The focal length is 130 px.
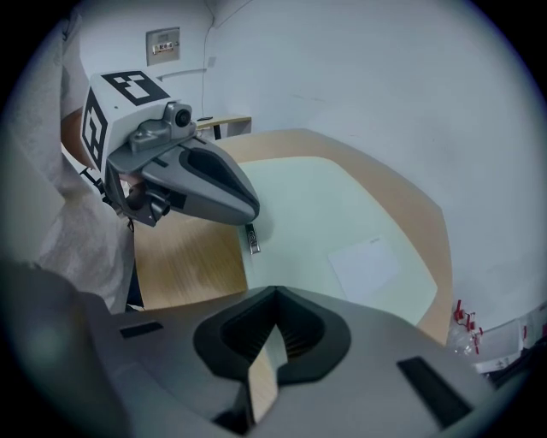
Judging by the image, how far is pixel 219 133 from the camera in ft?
4.432

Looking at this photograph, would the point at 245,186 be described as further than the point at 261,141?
No

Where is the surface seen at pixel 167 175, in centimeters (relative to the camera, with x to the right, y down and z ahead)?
(-8.2, -3.5, 7.8)

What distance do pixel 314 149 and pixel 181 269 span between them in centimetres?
62.6

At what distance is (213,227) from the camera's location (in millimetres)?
222

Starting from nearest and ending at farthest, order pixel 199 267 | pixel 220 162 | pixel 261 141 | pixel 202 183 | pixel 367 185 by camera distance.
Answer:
pixel 202 183 → pixel 220 162 → pixel 199 267 → pixel 367 185 → pixel 261 141

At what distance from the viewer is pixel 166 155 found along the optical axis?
0.085 meters

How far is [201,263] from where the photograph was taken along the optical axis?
179 mm

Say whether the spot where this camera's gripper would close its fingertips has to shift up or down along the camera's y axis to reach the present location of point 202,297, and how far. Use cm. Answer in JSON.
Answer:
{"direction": "down", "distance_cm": 5.0}

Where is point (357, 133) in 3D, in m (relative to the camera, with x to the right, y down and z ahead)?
(0.492, -0.534, 0.609)

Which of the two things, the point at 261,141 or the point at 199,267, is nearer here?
the point at 199,267

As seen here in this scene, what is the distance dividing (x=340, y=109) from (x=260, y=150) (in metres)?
0.642

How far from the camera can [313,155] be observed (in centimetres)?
47.8

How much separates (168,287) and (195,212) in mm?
146

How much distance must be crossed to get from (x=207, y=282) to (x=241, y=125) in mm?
1845

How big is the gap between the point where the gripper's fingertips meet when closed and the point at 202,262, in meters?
0.130

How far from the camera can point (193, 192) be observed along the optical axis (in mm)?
88

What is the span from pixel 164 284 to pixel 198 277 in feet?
0.196

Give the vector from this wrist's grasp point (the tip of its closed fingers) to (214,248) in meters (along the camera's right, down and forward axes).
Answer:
(-0.094, -0.010, 0.091)

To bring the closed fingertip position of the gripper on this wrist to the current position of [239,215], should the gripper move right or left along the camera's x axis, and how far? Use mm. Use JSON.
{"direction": "left", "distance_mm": 26}

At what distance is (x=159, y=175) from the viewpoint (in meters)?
0.075

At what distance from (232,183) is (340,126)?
908mm

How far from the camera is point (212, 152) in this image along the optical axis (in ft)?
0.390

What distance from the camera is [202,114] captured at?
1.533 metres

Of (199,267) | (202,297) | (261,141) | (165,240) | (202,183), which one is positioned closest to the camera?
(202,183)

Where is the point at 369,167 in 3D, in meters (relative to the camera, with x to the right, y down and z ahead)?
(0.434, -0.253, 0.495)

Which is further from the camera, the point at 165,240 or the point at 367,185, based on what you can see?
the point at 367,185
